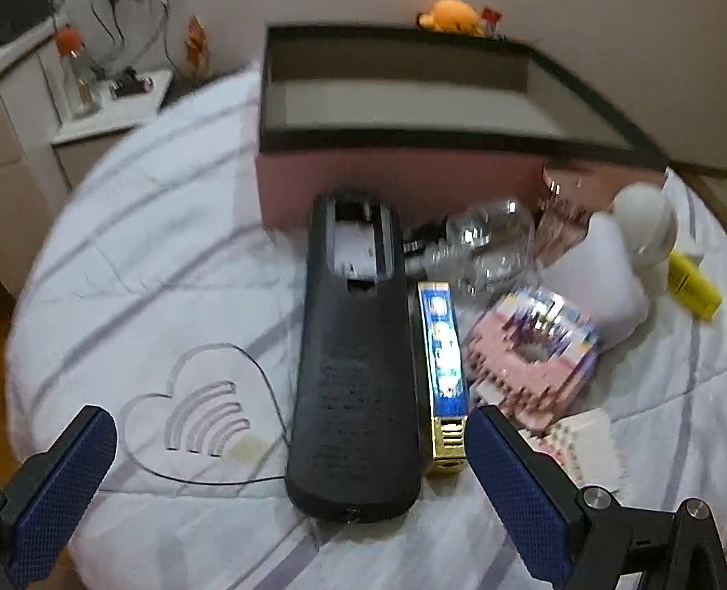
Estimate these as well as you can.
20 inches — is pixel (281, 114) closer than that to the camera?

Yes.

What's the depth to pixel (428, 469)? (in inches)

The z-distance from the camera to pixel (428, 469) is 5.4 inches.

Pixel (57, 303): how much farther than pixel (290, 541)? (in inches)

The depth of pixel (57, 303) exceeds that of pixel (290, 541) by 2.0 inches.

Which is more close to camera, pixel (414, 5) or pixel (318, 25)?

Weighing pixel (414, 5) against pixel (318, 25) for camera distance, the nearer is pixel (318, 25).

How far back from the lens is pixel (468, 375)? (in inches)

The camera is separated from pixel (468, 375) by 6.5 inches.

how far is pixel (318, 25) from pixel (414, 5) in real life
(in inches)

Taking depth into account, pixel (414, 5) and pixel (318, 25) are 43.0 inches apart.

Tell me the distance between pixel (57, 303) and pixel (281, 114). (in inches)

Pixel (57, 303) and pixel (281, 114) sit about 8.7 inches from each other.

